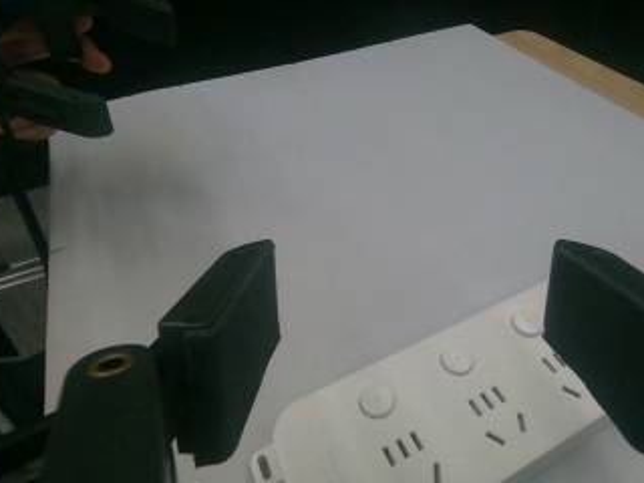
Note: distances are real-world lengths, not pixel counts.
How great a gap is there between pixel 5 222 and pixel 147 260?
1336 mm

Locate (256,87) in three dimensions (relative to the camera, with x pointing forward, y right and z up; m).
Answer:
(0.462, -0.066, 0.160)

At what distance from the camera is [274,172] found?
14.10 inches

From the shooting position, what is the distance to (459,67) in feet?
1.552

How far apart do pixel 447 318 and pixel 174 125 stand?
1.008 feet

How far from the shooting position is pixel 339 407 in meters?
0.184

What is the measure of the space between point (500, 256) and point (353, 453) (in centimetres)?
16.7

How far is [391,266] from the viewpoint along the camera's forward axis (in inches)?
10.97

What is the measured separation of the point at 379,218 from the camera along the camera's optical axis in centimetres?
31.1

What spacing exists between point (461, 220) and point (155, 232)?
0.706ft

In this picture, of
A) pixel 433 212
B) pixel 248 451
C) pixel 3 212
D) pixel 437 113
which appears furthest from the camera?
pixel 3 212

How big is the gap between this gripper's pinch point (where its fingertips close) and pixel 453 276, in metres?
0.171

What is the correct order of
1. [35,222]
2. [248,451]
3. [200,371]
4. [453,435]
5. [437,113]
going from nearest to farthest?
[200,371], [453,435], [248,451], [437,113], [35,222]

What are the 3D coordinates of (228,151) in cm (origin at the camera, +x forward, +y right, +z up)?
(38.2, -7.8, 7.6)

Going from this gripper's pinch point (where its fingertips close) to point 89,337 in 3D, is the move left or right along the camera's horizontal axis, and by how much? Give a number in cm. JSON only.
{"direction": "left", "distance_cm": 15.0}

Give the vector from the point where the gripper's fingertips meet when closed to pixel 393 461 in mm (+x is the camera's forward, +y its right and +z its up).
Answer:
(55, 8, -77)

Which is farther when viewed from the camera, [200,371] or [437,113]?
[437,113]

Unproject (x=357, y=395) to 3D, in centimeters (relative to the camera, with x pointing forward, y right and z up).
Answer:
(18.7, 1.6, -6.6)

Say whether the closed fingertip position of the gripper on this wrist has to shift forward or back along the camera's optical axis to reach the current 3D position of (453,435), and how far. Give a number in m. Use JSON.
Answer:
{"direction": "forward", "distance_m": 0.060}

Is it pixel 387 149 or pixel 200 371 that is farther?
pixel 387 149

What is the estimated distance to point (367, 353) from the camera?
0.237m

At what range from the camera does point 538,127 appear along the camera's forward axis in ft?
1.245

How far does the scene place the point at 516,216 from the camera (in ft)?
0.994

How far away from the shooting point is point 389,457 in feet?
0.550

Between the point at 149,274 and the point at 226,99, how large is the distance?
227 millimetres

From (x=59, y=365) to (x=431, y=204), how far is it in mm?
252
